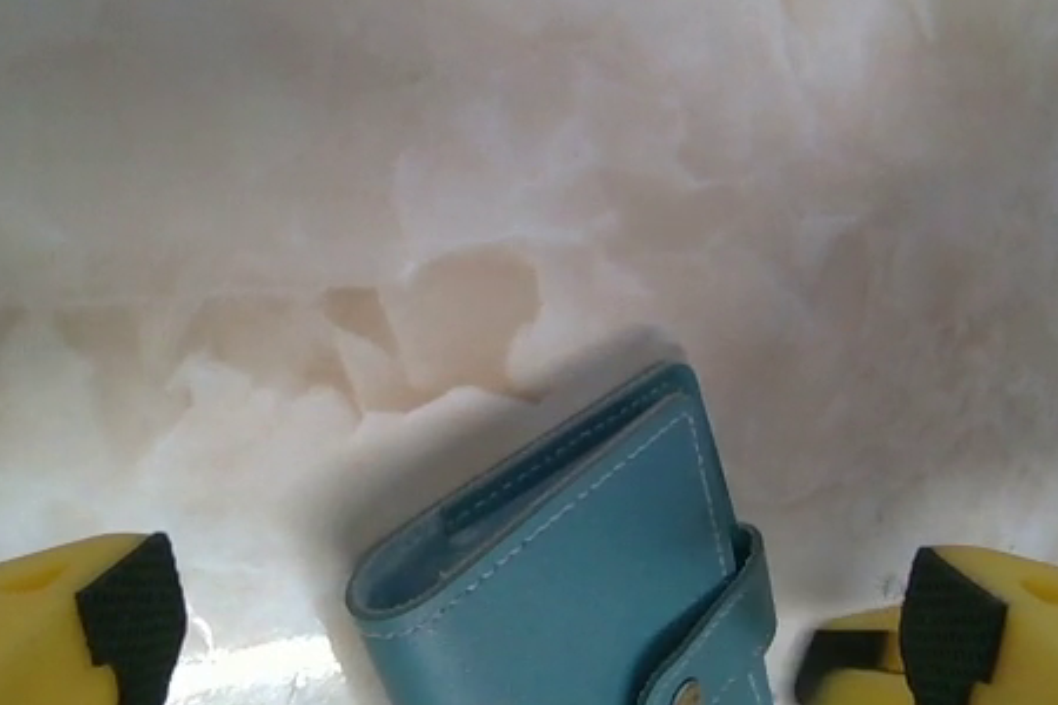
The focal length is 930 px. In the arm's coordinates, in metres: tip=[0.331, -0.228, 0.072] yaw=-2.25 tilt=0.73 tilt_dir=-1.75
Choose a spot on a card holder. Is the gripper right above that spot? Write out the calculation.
Card holder: at (516, 583)
Where the gripper would land: (301, 437)
Error right in the picture ≈ 0.025 m
Error up in the picture ≈ -0.023 m
Picture right, in the arm's axes = (cos(yaw), sin(yaw)) = (cos(-2.25), sin(-2.25)) = (-0.628, -0.778)
Picture up, in the arm's axes = (-sin(yaw), cos(yaw)) = (0.778, -0.628)
Move = error right * picture right + error up * picture up = 0.025 * (-0.628, -0.778) + (-0.023) * (0.778, -0.628) = (-0.034, -0.005) m
Target = tip + move = (0.331, -0.228) + (-0.034, -0.005) = (0.297, -0.233) m
Distance to move = sqrt((-0.034)^2 + (-0.005)^2) = 0.034 m
Lined up (within 0.02 m)? 0.034 >= 0.02, so no
